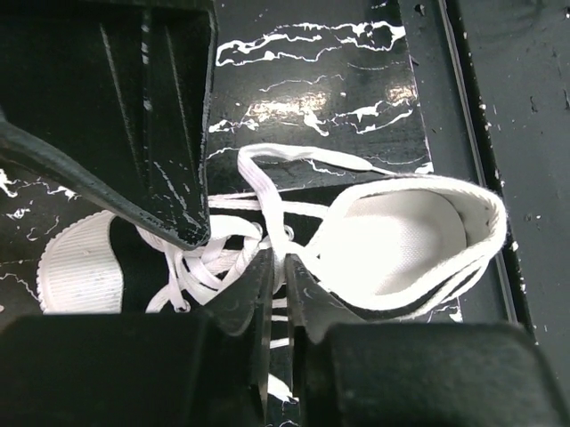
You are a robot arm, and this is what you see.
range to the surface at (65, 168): 0.074 m
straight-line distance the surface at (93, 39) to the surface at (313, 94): 0.182 m
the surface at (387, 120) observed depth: 0.242 m
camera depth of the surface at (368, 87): 0.246 m
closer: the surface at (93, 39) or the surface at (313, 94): the surface at (93, 39)
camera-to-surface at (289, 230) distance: 0.151 m
